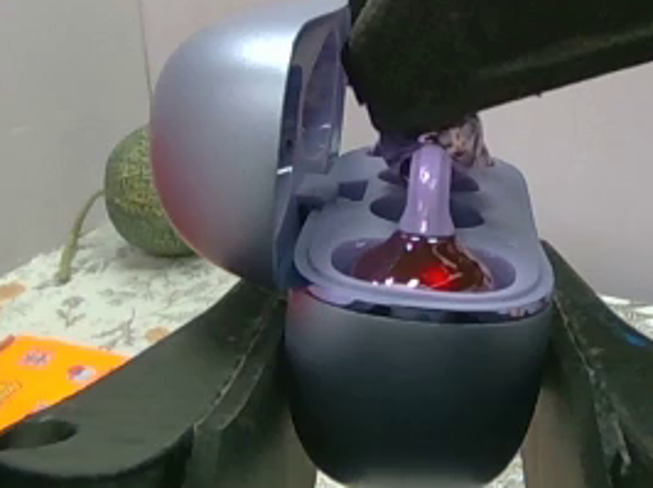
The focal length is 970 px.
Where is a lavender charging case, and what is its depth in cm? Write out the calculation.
Location: (413, 381)
Edge pixels: (240, 17), (505, 468)
Size in the image = √((505 - 240)² + (468 - 17)²) = 523 px
Physical size ≈ 5.2 cm
Distance = focal length · physical size / size in the image = 970 · 5.2 / 523 = 9.6 cm
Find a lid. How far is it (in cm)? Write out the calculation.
Location: (249, 94)
Edge pixels: (233, 270), (255, 11)
Size in the image = √((255 - 233)² + (270 - 11)²) = 260 px
Physical size ≈ 2.5 cm
Distance = focal length · physical size / size in the image = 970 · 2.5 / 260 = 9.3 cm
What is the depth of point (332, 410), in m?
0.093
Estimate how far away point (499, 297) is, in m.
0.091
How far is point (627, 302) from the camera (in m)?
0.801
